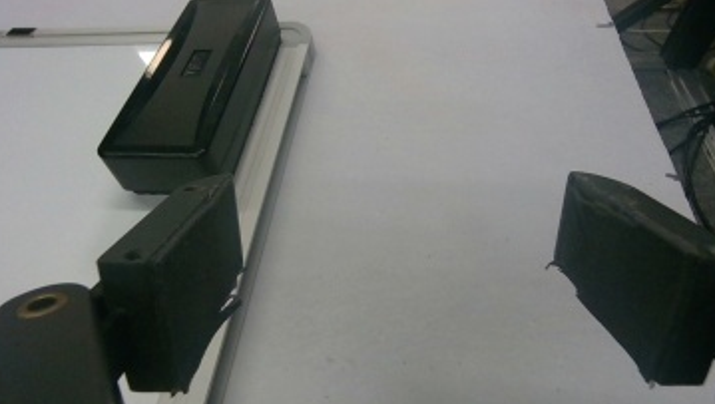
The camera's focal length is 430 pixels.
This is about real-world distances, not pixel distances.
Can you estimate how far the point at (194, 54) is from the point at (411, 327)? Approximately 16.8 cm.
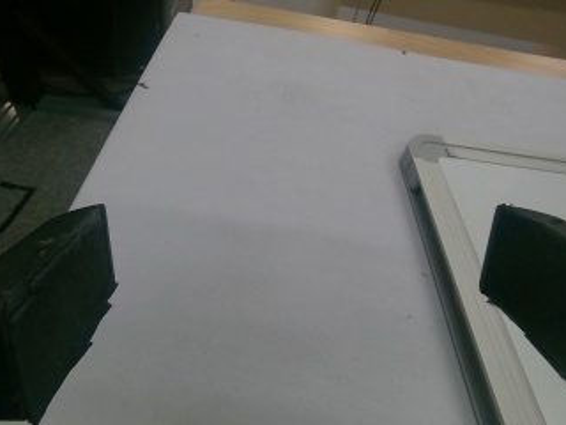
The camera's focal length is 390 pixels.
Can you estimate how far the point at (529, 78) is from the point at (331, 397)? Approximately 37.7 cm.
